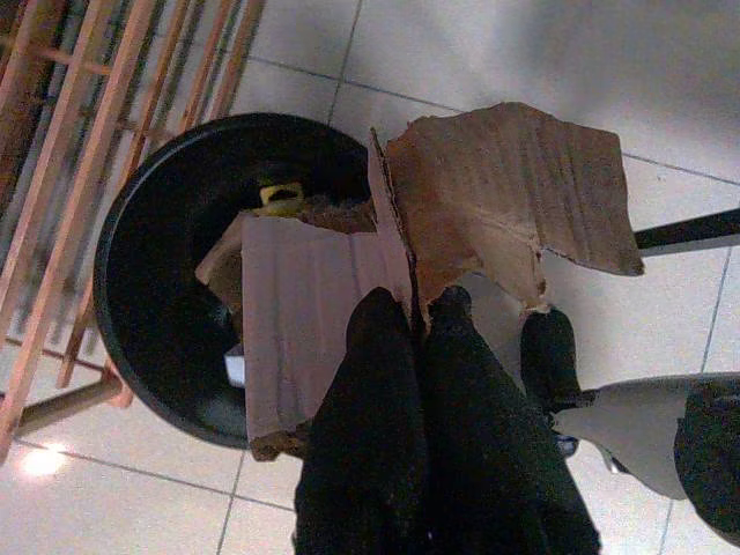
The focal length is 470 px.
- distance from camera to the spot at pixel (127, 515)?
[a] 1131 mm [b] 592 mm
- [b]
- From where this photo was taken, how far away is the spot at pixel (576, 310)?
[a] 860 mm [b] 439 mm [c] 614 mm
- [c]
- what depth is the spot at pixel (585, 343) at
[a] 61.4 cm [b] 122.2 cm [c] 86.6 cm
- [a]
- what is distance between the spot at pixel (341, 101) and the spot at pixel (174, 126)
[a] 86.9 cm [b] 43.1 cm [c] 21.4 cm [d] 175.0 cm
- [c]
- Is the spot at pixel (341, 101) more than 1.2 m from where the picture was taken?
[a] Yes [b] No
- [b]
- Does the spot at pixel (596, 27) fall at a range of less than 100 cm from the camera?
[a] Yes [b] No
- [a]
